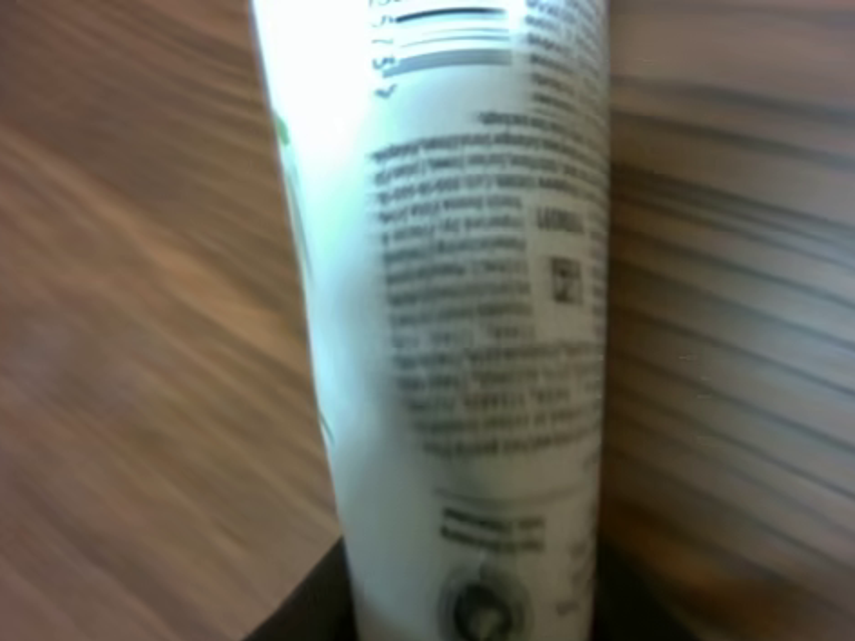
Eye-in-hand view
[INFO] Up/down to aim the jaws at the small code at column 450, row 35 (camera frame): up
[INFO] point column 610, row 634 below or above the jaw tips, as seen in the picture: below
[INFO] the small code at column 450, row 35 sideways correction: left: 0.1 inches
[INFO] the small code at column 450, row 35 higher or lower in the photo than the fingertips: higher
